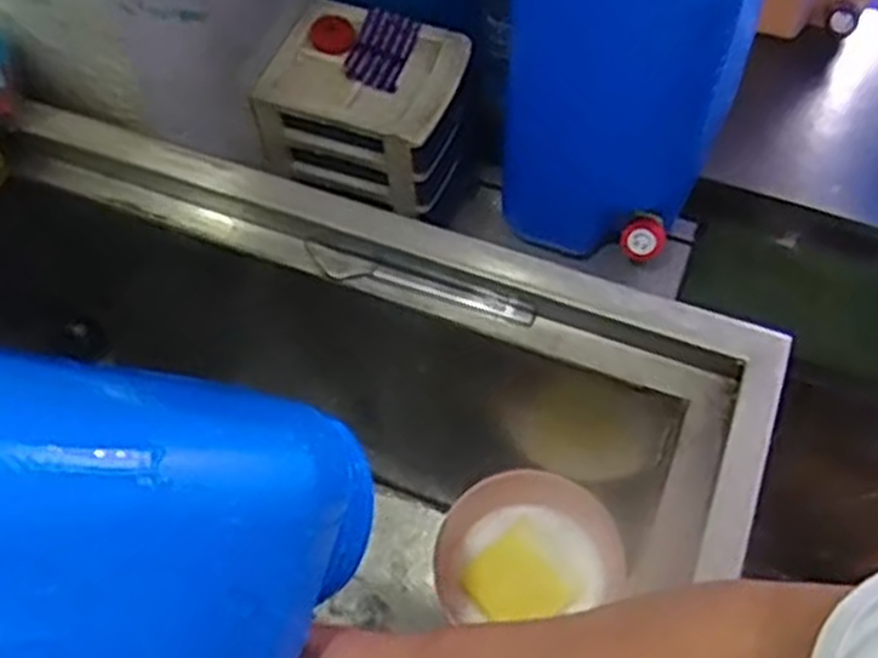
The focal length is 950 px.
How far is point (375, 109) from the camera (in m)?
0.84
